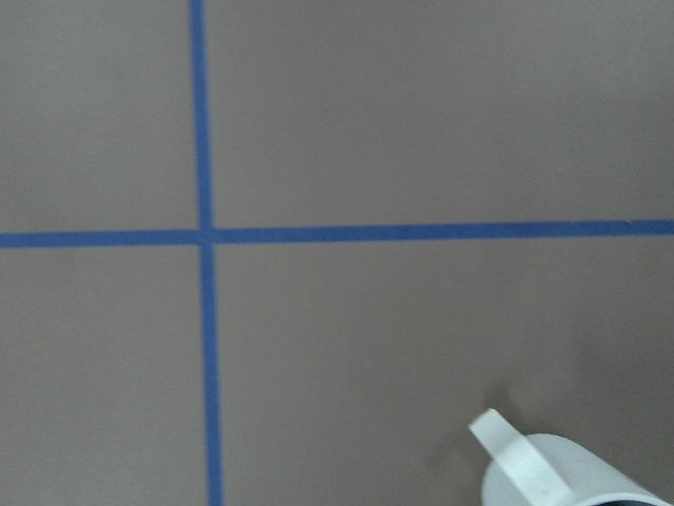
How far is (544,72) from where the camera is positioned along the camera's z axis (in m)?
0.315

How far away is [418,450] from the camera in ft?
1.001

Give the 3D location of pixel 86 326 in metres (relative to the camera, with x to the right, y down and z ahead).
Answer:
(-0.163, 0.046, 0.318)

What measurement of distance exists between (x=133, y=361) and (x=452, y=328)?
0.205 metres

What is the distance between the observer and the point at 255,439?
310mm

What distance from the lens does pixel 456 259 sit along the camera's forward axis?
0.311 metres

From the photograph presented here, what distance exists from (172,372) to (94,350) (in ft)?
0.175

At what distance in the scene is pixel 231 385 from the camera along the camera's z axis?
312 mm

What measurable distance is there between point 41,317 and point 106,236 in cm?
6.8

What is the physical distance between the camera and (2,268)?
32.2 cm

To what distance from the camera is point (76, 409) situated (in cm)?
31.5

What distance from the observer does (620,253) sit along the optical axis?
1.007ft

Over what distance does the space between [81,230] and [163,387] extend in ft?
0.381

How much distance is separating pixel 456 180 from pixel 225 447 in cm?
22.4

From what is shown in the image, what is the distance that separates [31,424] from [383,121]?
0.301m

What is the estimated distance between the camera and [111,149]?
1.062 ft

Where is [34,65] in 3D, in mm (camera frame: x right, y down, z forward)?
(-204, -128, 328)

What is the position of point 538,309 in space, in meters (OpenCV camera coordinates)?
(0.126, 0.034, 0.307)
